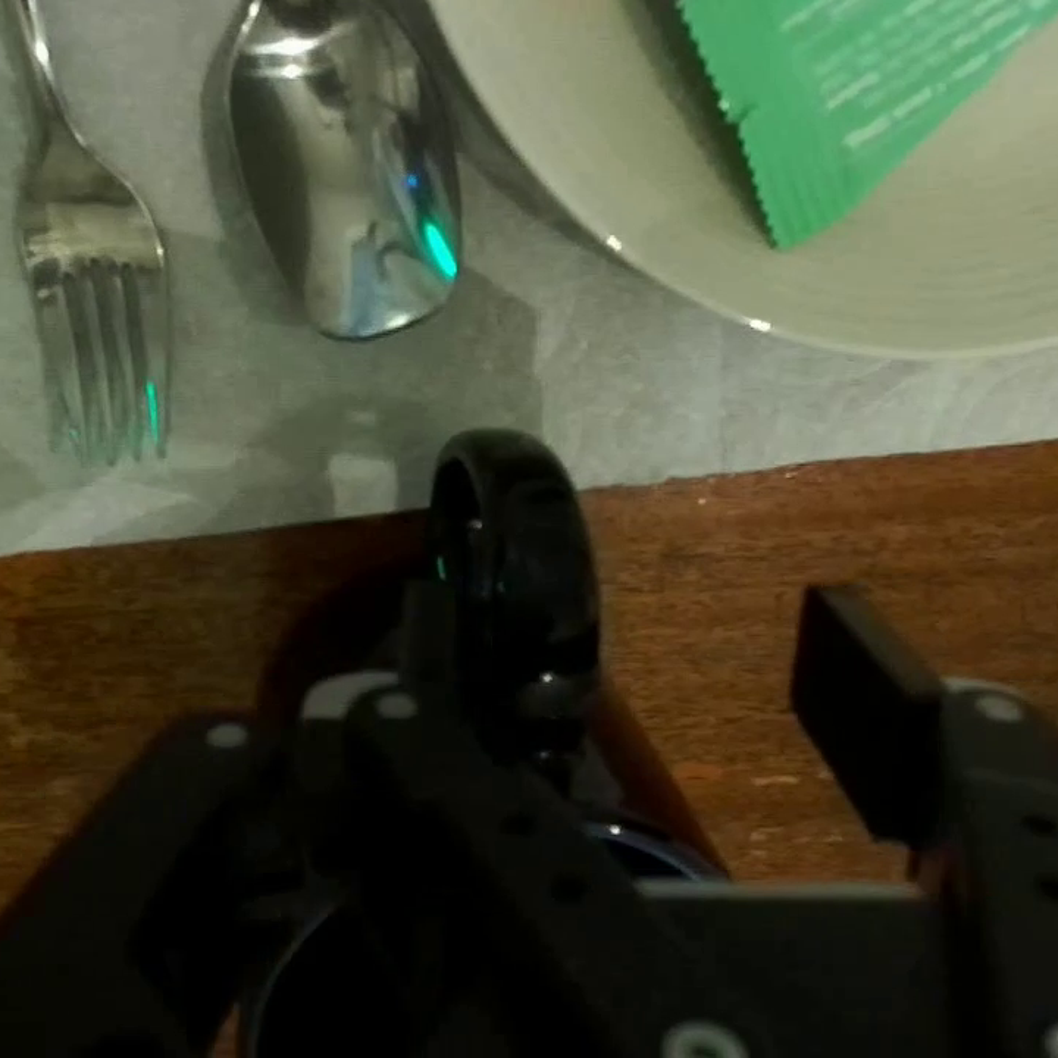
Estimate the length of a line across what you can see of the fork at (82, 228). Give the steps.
Real size ~ 2.4 cm
Opposite edges: (19, 238), (152, 218)
Size in the image = sqrt((152 - 19)**2 + (238 - 218)**2) = 134 px
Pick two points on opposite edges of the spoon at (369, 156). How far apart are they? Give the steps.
Real size ~ 3.7 cm
Opposite edges: (244, 182), (452, 140)
Size in the image = sqrt((452 - 244)**2 + (182 - 140)**2) = 212 px
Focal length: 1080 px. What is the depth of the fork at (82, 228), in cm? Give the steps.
Depth = focal length * real size / size in the image = 1080 * 2.4 / 134 = 19.3 cm
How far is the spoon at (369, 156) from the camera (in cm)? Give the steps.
Depth = focal length * real size / size in the image = 1080 * 3.7 / 212 = 18.8 cm
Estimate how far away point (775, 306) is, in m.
0.198
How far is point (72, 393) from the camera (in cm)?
20.7
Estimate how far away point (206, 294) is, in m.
0.209
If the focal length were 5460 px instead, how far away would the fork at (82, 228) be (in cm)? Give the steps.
Depth = focal length * real size / size in the image = 5460 * 2.4 / 134 = 97.8 cm
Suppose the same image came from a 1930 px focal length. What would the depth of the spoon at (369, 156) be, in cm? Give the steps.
Depth = focal length * real size / size in the image = 1930 * 3.7 / 212 = 33.7 cm
